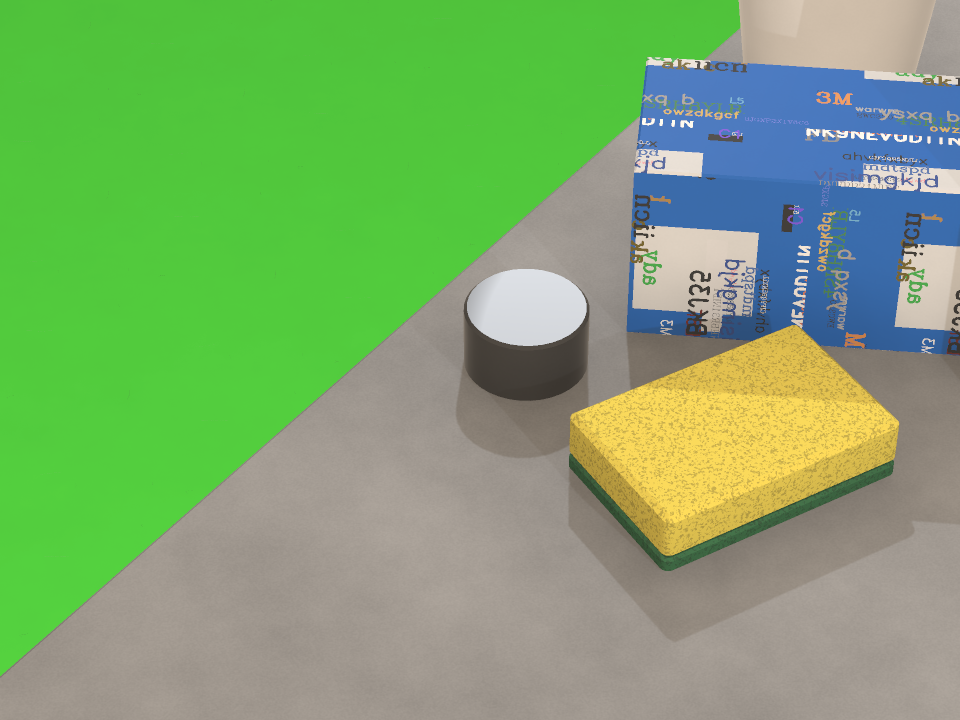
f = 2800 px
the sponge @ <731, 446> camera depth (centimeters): 91
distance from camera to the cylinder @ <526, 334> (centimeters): 95
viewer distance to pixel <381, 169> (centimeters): 259
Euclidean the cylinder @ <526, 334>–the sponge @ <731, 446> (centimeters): 9
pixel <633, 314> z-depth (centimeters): 98
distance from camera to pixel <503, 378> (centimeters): 95
